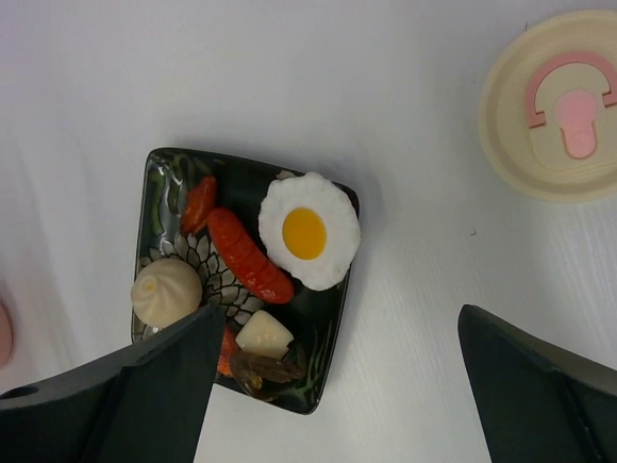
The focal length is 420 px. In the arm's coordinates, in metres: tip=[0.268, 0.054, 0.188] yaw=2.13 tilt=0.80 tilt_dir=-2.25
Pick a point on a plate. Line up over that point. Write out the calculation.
Plate: pixel (176, 170)
Going straight down, the gripper lands at: (417, 257)
Offset right in the image ≈ -0.195 m
Offset up in the image ≈ 0.070 m
Image right, in the arm's axes = (cos(yaw), sin(yaw)) = (cos(2.13), sin(2.13)) = (-0.531, 0.848)
Image up, in the arm's axes = (-sin(yaw), cos(yaw)) = (-0.848, -0.531)
Move = offset right * image right + offset up * image up = -0.195 * (-0.531, 0.848) + 0.070 * (-0.848, -0.531) = (0.044, -0.203) m
New position = tip + move = (0.268, 0.054) + (0.044, -0.203) = (0.312, -0.149) m
Length of the move = sqrt(0.044^2 + (-0.203)^2) = 0.208 m
Lined up already (within 0.02 m)? 0.208 >= 0.02, so no
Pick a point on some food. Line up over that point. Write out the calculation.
Food: pixel (309, 224)
Going straight down, the gripper lands at: (417, 257)
Offset right in the image ≈ -0.076 m
Offset up in the image ≈ 0.026 m
Image right, in the arm's axes = (cos(yaw), sin(yaw)) = (cos(2.13), sin(2.13)) = (-0.531, 0.848)
Image up, in the arm's axes = (-sin(yaw), cos(yaw)) = (-0.848, -0.531)
Move = offset right * image right + offset up * image up = -0.076 * (-0.531, 0.848) + 0.026 * (-0.848, -0.531) = (0.018, -0.078) m
New position = tip + move = (0.268, 0.054) + (0.018, -0.078) = (0.286, -0.024) m
Length of the move = sqrt(0.018^2 + (-0.078)^2) = 0.080 m
Lined up already (within 0.02 m)? 0.080 >= 0.02, so no
